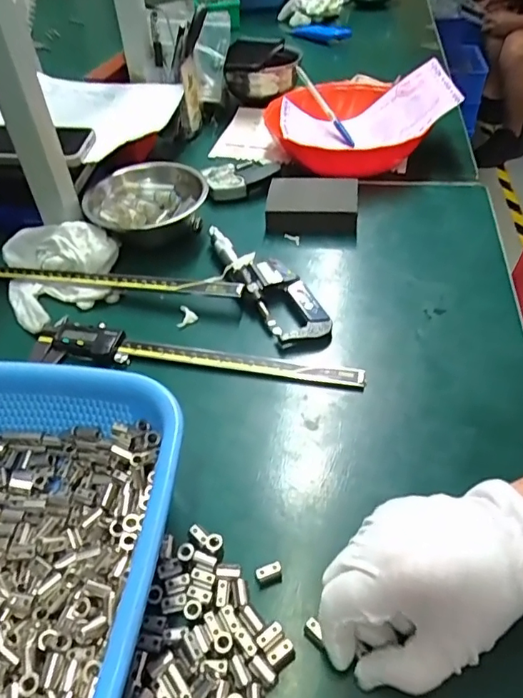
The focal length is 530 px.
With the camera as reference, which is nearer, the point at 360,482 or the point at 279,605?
the point at 279,605

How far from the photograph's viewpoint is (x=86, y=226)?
52.3 cm

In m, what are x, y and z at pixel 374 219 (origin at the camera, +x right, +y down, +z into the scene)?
(0.122, -0.140, 0.567)

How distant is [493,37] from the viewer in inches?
85.24

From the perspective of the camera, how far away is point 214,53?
736mm

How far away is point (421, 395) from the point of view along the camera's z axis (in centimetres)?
40.1

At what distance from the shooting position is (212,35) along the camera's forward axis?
2.358 ft

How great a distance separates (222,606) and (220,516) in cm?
5.4

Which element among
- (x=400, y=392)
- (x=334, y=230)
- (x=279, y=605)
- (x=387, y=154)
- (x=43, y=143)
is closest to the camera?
(x=279, y=605)

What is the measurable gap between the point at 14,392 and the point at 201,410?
128 millimetres

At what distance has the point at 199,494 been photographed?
34.0 cm

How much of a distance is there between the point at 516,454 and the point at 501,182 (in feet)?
7.528

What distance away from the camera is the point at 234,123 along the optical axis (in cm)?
76.0

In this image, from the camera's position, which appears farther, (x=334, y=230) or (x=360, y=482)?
(x=334, y=230)

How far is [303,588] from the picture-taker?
30.6cm

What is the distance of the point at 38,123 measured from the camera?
18.63 inches

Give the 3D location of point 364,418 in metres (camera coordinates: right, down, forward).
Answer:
(0.076, 0.052, 0.389)

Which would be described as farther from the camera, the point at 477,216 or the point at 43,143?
the point at 477,216

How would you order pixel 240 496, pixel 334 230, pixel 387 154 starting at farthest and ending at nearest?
pixel 387 154, pixel 334 230, pixel 240 496

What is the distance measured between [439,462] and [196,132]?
59.1 cm

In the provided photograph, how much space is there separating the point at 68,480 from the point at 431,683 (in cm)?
24.4

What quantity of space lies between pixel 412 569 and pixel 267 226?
40.3 cm

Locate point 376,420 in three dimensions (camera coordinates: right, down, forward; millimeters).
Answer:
(85, 52, 387)
